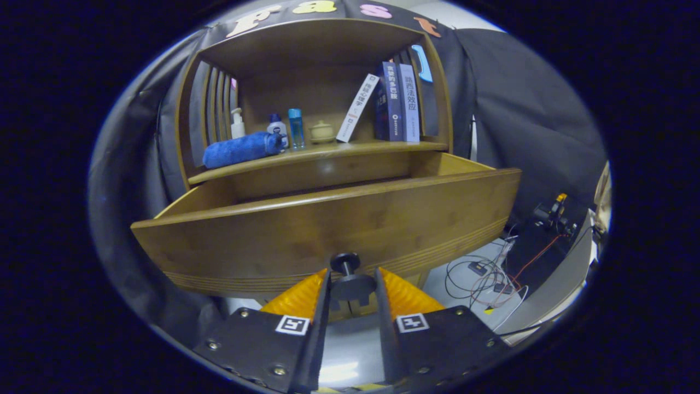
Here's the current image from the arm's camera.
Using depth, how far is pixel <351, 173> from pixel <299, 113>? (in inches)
Approx. 10.8 in.
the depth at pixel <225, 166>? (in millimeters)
Approx. 298 mm.
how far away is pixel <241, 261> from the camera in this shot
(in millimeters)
Approx. 136 mm.
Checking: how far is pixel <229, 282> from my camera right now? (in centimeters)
Approx. 14.6 cm.
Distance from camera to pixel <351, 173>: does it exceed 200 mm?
Yes.
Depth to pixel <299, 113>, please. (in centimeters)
Approx. 45.6 cm.
